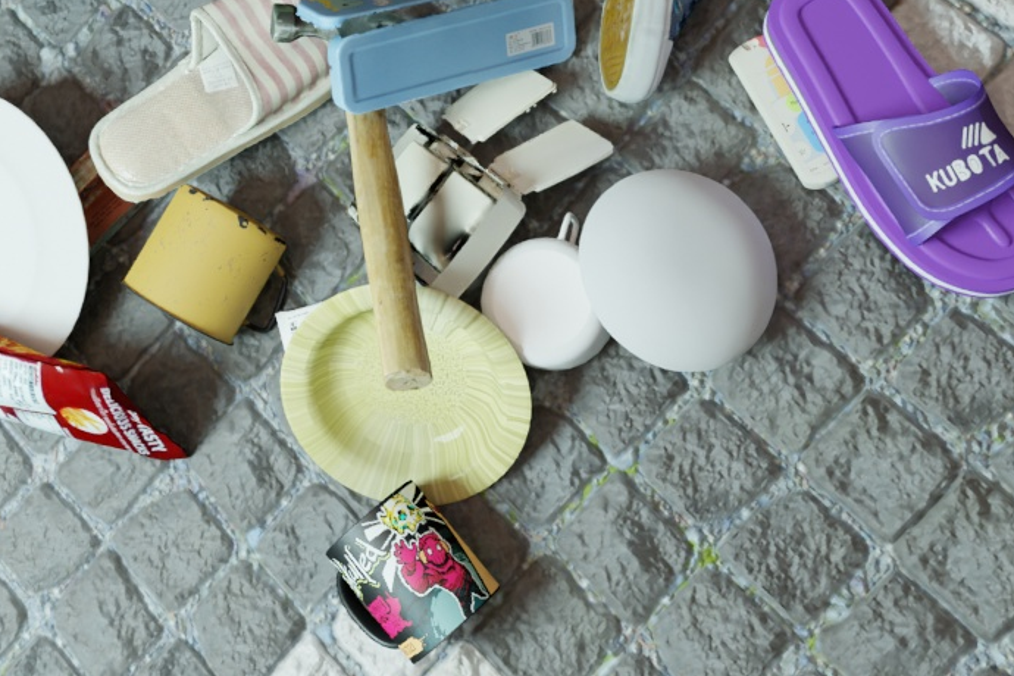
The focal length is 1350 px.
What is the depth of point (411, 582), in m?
0.933
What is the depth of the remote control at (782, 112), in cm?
99.1
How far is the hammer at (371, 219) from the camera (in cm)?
97.5
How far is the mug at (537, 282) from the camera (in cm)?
98.8
